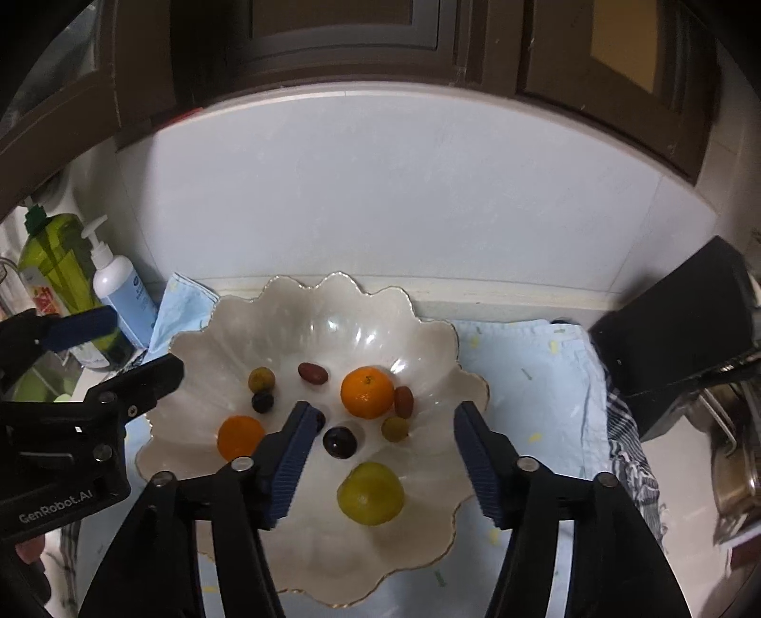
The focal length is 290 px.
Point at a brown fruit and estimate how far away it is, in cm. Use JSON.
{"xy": [310, 372], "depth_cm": 27.0}
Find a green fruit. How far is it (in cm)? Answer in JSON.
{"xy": [371, 496], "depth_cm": 17.0}
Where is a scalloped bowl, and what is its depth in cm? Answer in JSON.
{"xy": [331, 324], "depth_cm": 29.3}
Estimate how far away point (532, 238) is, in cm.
26.5
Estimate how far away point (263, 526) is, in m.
0.061
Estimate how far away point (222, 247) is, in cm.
27.2
